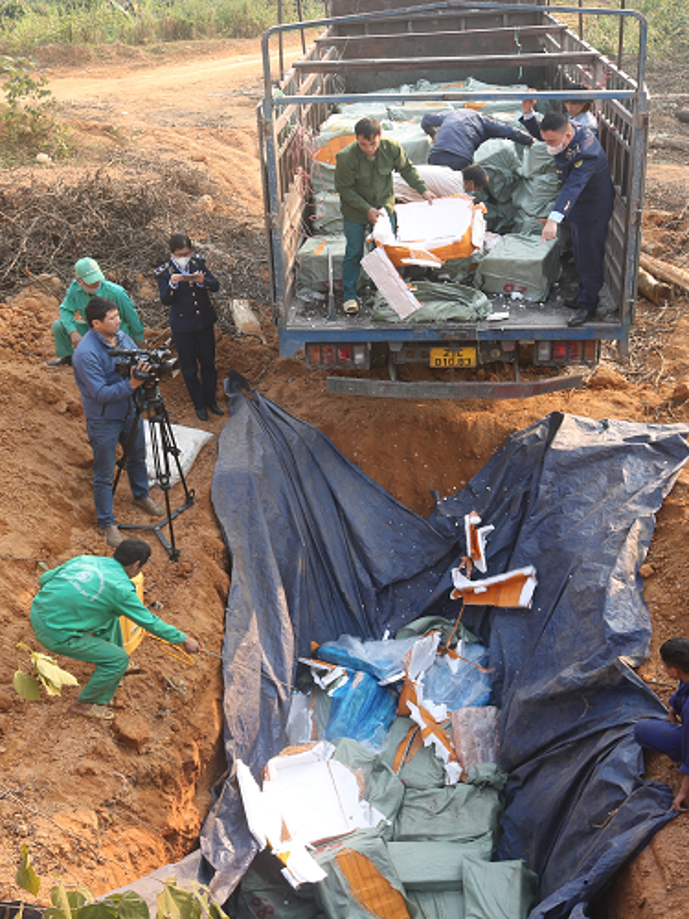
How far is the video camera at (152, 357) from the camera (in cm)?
537.1
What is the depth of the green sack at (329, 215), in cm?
689.8
